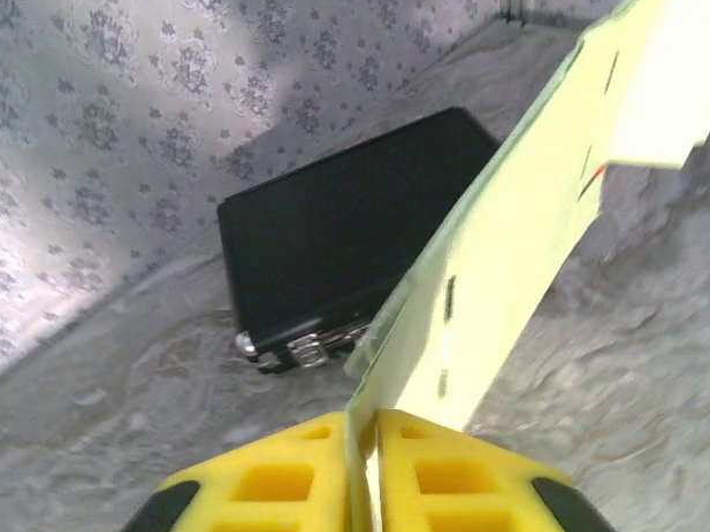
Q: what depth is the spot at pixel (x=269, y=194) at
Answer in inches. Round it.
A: 19 inches
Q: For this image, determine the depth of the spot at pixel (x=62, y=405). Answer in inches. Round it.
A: 18 inches
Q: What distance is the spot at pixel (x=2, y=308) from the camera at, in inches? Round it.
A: 19 inches
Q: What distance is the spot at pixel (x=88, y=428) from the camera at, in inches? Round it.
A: 17 inches
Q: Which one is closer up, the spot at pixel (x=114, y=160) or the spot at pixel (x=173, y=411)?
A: The spot at pixel (x=173, y=411)
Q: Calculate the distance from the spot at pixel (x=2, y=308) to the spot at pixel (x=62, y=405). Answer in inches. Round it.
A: 5 inches
